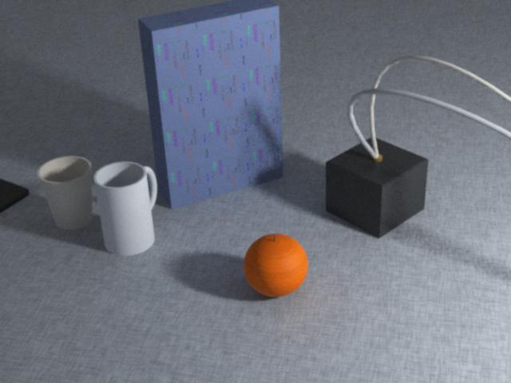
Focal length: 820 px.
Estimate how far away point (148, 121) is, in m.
1.470
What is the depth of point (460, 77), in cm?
157.5
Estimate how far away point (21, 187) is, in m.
1.275
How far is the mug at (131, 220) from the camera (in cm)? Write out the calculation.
Real size ≈ 12.8 cm
Endpoints: (122, 162), (137, 253)
Size in the image = √((137 - 122)² + (253 - 162)²) = 92 px
Depth = focal length · real size / size in the image = 820 · 12.8 / 92 = 114.1 cm
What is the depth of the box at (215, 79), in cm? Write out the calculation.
Real size ≈ 28.5 cm
Endpoints: (207, 5), (229, 191)
Size in the image = √((229 - 207)² + (191 - 5)²) = 187 px
Depth = focal length · real size / size in the image = 820 · 28.5 / 187 = 125.0 cm
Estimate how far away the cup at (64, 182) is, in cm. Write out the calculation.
Real size ≈ 10.6 cm
Endpoints: (64, 156), (65, 229)
Size in the image = √((65 - 64)² + (229 - 156)²) = 73 px
Depth = focal length · real size / size in the image = 820 · 10.6 / 73 = 119.1 cm
